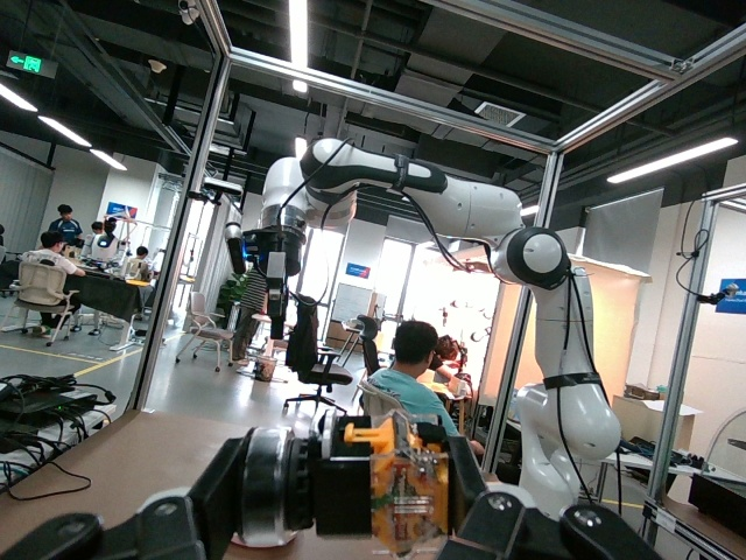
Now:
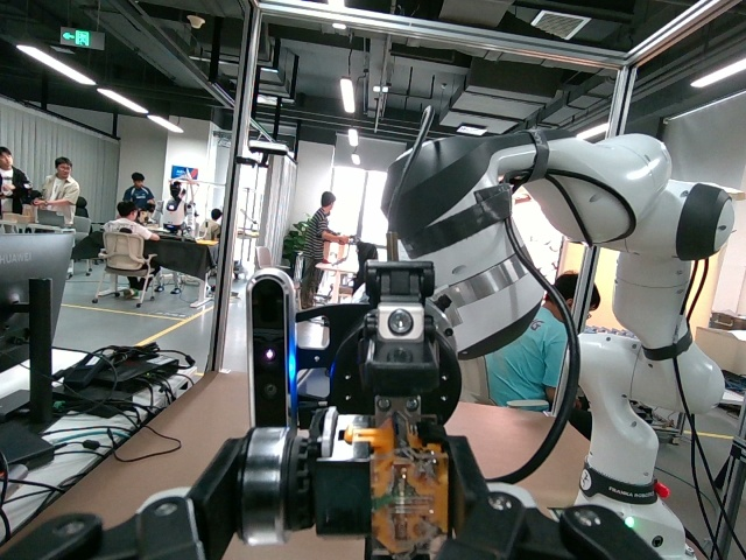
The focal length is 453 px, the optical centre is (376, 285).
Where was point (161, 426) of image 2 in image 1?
[69, 463]
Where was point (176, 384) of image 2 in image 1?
[90, 421]
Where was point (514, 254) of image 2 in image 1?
moved
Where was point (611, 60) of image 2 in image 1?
[542, 145]
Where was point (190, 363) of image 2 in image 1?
[110, 399]
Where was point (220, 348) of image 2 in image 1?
[146, 386]
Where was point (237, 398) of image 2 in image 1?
[159, 439]
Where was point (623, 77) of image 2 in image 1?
[551, 162]
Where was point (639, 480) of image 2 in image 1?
hidden
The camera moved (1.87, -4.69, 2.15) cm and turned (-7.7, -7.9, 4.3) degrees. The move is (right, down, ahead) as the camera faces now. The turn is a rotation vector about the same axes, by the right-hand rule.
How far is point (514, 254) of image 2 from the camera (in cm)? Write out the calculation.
In image 1: it moved, so can't triangulate
Estimated depth ≈ 38.6 cm
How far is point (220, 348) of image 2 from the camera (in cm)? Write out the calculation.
In image 1: (146, 386)
Lens distortion: small
With the camera's turn undone = (146, 386) rotated by (7.7, 7.9, -4.3) degrees = (229, 333)
Parallax in y = 333 - 348 = -15 px
Pixels from centre = 333 - 285 = 48 px
Depth = (focal length · move down - pixels from centre · move ahead) / parallax = (453 · (-4.69) - 48 · 2.15) / (-15) = (-2124.57 - 103.2) / (-15) = -2227.77 / (-15) = 148.5 cm
